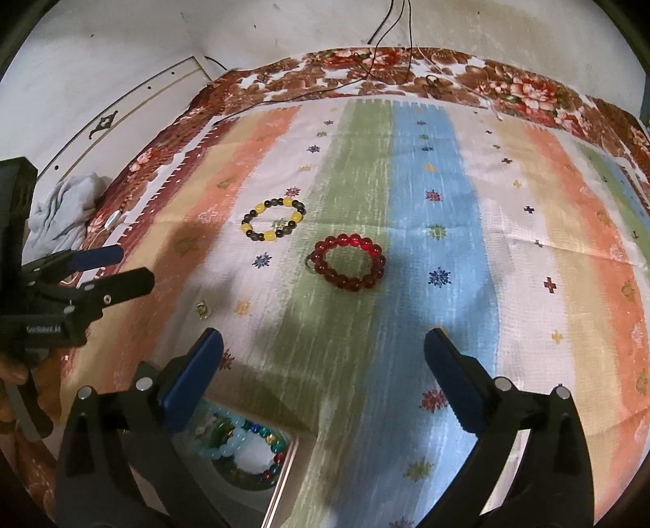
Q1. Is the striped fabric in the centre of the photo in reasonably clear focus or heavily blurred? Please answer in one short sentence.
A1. The striped fabric is in reasonably clear focus.

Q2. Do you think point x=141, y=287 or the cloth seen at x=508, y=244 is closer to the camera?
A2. Point x=141, y=287

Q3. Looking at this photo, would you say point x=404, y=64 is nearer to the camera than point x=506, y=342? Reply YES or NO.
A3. NO

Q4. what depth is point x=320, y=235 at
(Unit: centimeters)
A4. About 28.5 cm

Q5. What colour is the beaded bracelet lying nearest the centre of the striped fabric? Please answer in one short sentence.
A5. The bracelet is dark red.

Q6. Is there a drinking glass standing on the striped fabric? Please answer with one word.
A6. No

